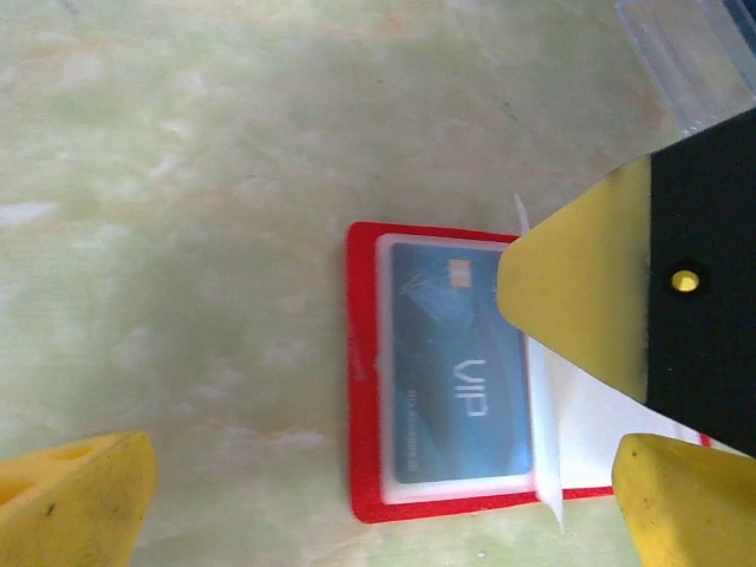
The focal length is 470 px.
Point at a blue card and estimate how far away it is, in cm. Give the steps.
Position in the image: (453, 357)
Edge pixels: (443, 239), (459, 480)
Apparent size = sqrt((459 - 443)^2 + (480 - 239)^2) = 242 px
Actual size ≈ 9.0 cm
Depth = focal length * actual size / apparent size = 470 * 9.0 / 242 = 17.5 cm
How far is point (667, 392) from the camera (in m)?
0.065
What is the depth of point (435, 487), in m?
0.160
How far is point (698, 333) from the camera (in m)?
0.063
